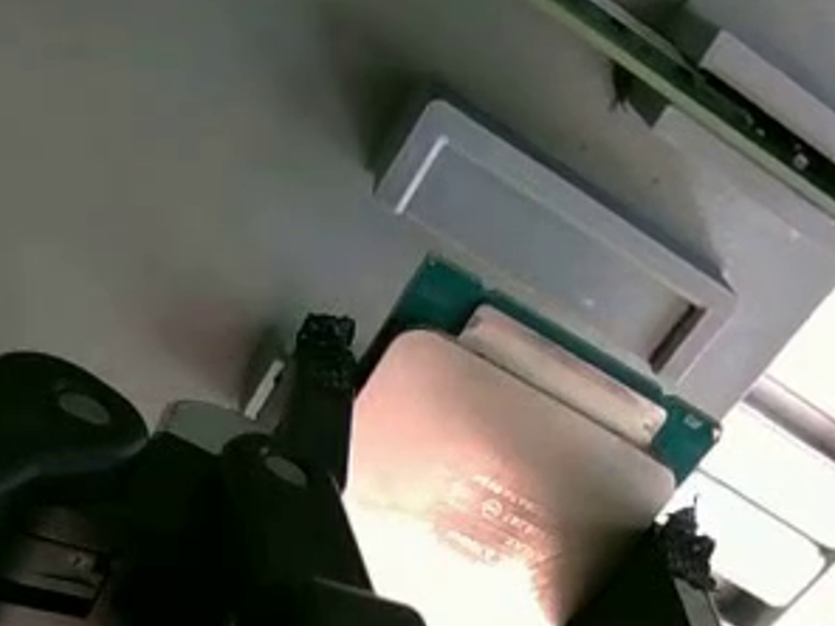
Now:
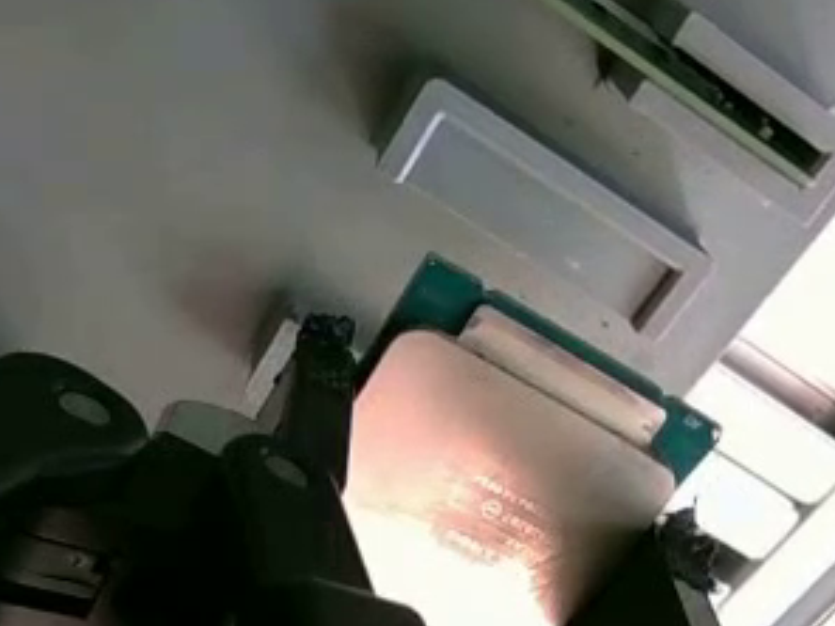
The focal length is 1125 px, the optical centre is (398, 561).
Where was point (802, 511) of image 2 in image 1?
[829, 557]
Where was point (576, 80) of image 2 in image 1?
[591, 103]
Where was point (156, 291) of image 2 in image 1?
[136, 326]
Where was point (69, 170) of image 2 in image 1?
[40, 197]
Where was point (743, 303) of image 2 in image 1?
[770, 339]
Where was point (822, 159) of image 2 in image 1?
out of view
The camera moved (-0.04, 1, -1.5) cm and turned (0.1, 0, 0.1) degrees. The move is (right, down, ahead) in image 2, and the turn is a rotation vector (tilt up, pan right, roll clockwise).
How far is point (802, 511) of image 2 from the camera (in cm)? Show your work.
In image 1: (829, 557)
Lens distortion: small
Corrected for the turn = (829, 557) rotated by (-0.1, 0, -0.1) degrees = (829, 558)
Disparity in y = 558 - 511 = 47 px
Pixels from centre = 558 - 561 = -3 px
Depth = (focal length * move down - pixels from centre * move ahead) / disparity = (1125 * 1 - (-3) * (-1.5)) / 47 = (1125 - 4.5) / 47 = 1120.5 / 47 = 23.8 cm
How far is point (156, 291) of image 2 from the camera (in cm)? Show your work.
In image 1: (136, 326)
Lens distortion: small
Corrected for the turn = (136, 326) rotated by (-0.1, 0, -0.1) degrees = (136, 329)
Disparity in y = 329 - 291 = 38 px
Pixels from centre = 329 - 561 = -232 px
Depth = (focal length * move down - pixels from centre * move ahead) / disparity = (1125 * 1 - (-232) * (-1.5)) / 38 = (1125 - 348) / 38 = 777 / 38 = 20.4 cm
